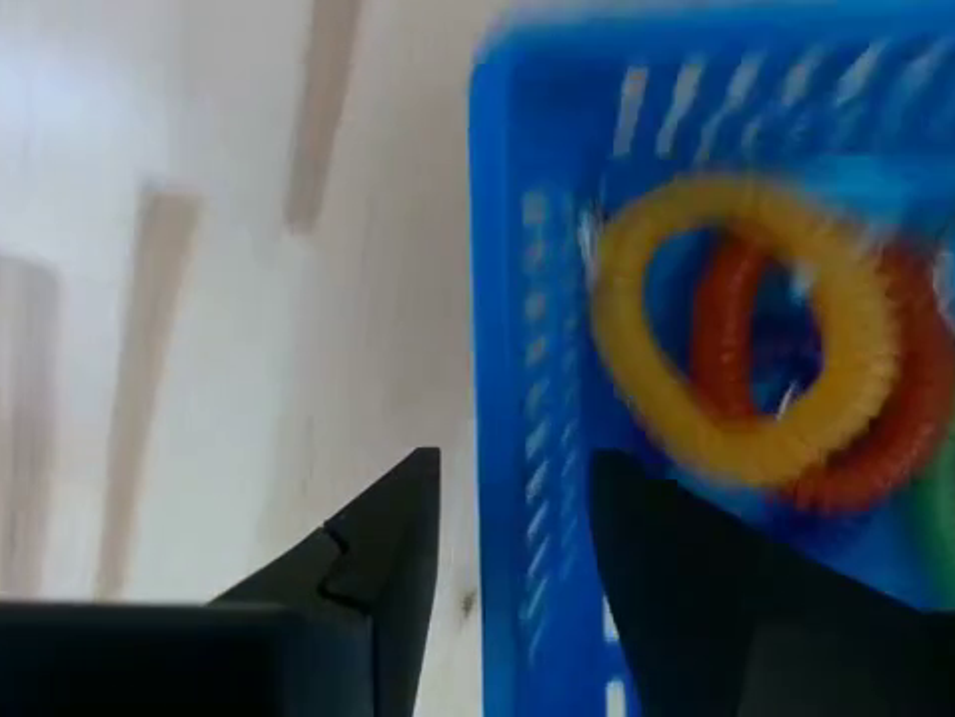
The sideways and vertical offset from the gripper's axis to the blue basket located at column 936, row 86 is 6.0 cm to the right and 6.0 cm up.
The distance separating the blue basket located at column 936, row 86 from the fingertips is 8.5 cm.
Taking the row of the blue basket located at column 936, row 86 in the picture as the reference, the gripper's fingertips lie below it.
